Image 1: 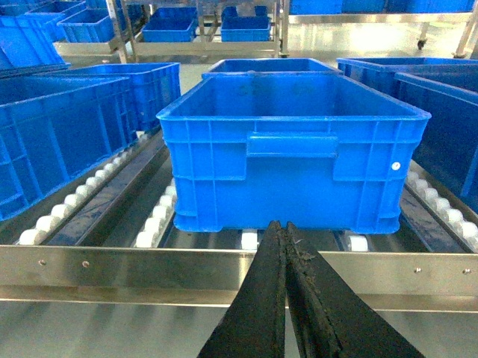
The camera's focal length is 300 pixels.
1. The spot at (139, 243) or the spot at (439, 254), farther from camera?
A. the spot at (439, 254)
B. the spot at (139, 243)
B
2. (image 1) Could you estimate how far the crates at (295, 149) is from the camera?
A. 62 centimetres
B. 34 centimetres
B
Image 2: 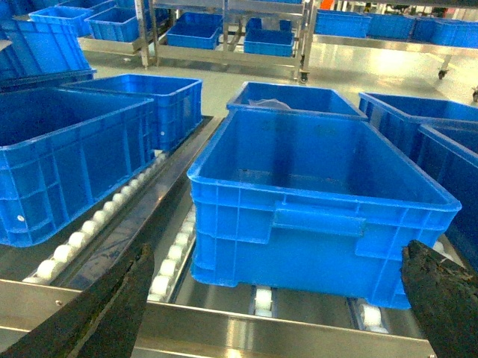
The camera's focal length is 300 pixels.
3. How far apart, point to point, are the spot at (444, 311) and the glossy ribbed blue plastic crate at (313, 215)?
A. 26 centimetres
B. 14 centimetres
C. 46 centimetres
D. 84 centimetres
A
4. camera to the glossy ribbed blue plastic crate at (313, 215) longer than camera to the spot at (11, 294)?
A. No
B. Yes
A
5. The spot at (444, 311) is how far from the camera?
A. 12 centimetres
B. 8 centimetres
B
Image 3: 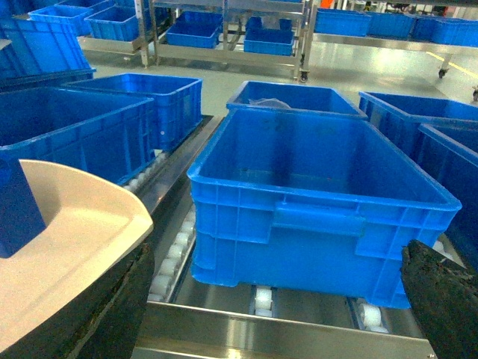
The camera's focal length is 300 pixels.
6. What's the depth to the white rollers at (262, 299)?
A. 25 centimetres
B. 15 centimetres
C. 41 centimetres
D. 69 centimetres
C
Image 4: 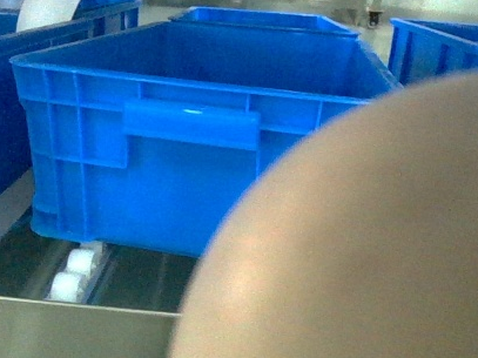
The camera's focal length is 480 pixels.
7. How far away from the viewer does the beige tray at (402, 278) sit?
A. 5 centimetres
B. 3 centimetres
A
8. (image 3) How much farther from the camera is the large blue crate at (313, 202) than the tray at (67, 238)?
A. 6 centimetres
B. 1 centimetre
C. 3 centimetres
A
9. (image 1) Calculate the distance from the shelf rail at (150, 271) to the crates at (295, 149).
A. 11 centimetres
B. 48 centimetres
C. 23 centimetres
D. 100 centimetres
C
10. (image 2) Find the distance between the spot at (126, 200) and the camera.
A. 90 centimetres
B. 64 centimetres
B
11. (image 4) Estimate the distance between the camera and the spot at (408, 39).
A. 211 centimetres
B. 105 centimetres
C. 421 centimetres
B
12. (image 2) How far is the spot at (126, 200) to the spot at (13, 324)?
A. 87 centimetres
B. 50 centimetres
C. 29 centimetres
C
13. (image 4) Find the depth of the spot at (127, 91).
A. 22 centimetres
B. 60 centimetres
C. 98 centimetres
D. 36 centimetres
D
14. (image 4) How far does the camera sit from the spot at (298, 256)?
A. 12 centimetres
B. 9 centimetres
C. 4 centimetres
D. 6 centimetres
D
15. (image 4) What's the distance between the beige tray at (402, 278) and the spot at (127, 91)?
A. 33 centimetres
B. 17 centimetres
A
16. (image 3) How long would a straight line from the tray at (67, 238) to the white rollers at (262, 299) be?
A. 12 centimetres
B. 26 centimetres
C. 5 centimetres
B
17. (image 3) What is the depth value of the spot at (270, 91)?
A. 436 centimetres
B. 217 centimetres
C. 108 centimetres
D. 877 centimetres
C
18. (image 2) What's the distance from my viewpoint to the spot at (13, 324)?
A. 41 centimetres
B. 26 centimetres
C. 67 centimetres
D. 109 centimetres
A
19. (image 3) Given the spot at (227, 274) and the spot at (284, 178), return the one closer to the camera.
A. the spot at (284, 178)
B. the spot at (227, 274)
B
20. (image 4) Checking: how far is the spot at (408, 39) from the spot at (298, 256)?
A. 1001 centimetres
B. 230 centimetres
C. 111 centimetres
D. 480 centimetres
C
